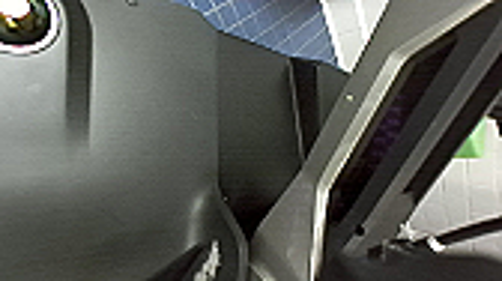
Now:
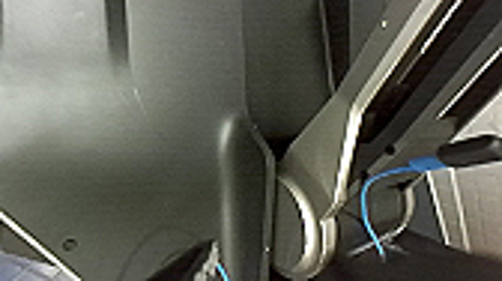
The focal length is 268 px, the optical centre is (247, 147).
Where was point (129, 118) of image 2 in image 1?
[83, 201]
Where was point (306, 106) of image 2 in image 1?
[277, 173]
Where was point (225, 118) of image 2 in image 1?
[195, 195]
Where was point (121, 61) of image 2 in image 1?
[79, 138]
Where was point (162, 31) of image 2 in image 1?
[131, 104]
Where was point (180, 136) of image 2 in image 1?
[143, 218]
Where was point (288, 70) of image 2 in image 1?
[260, 138]
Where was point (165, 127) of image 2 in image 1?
[126, 209]
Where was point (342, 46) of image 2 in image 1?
[311, 115]
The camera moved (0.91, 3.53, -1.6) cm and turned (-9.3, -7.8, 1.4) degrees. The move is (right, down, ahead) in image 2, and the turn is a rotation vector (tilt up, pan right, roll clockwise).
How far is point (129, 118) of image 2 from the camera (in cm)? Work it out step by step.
Same point in image 1: (83, 201)
Lens distortion: small
Corrected for the turn = (83, 201) rotated by (9.3, 7.8, -1.4) degrees = (133, 158)
Disparity in y = 158 - 118 = 40 px
Pixels from centre = 158 - 147 = 11 px
Depth = (focal length × move down - pixels from centre × move ahead) / disparity = (268 × 3.53 - 11 × (-1.6)) / 40 = (946.04 - (-17.6)) / 40 = 963.64 / 40 = 24.1 cm
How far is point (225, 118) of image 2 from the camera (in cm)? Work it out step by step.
Same point in image 1: (195, 195)
Lens distortion: small
Corrected for the turn = (195, 195) rotated by (9.3, 7.8, -1.4) degrees = (233, 151)
Disparity in y = 151 - 118 = 33 px
Pixels from centre = 151 - 147 = 4 px
Depth = (focal length × move down - pixels from centre × move ahead) / disparity = (268 × 3.53 - 4 × (-1.6)) / 33 = (946.04 - (-6.4)) / 33 = 952.44 / 33 = 28.9 cm
